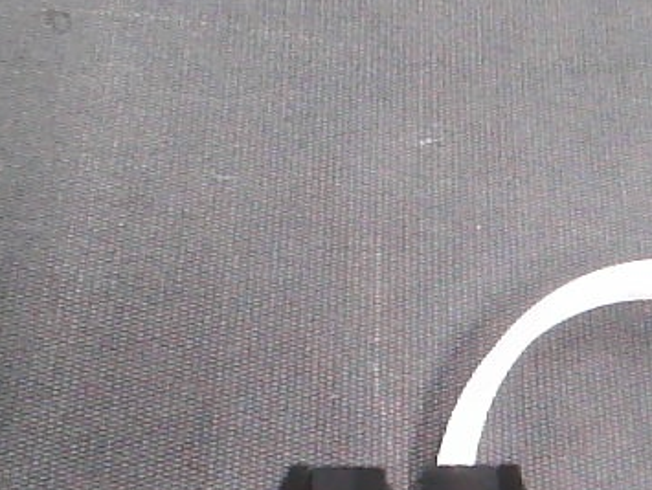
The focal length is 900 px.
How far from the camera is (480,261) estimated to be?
29.9 centimetres

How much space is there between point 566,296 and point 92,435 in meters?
0.148

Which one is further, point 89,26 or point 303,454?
point 89,26

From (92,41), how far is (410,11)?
11.1 cm

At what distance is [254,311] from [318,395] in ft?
0.109

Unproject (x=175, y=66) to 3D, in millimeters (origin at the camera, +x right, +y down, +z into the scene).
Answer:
(-50, -60, 312)

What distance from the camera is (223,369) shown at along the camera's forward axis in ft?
0.917

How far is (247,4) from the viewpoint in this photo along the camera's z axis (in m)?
0.324

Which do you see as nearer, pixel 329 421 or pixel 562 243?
pixel 329 421

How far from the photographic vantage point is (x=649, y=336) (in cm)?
29.6

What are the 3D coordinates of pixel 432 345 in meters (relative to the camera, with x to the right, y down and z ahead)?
(0.034, 0.032, 0.288)

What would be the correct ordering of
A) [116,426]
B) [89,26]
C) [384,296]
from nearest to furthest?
[116,426], [384,296], [89,26]

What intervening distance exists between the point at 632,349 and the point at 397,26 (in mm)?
140

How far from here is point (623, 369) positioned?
0.955 ft

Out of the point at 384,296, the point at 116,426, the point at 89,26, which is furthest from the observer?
the point at 89,26

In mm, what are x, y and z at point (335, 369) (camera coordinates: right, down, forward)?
(3, 39, 282)

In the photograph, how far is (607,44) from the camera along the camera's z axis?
334 mm

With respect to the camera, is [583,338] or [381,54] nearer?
[583,338]

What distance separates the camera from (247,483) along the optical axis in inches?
10.56

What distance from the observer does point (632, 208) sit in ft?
1.023

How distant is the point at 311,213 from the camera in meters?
0.299

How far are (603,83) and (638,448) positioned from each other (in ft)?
0.433

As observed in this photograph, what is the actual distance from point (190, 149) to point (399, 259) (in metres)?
0.077
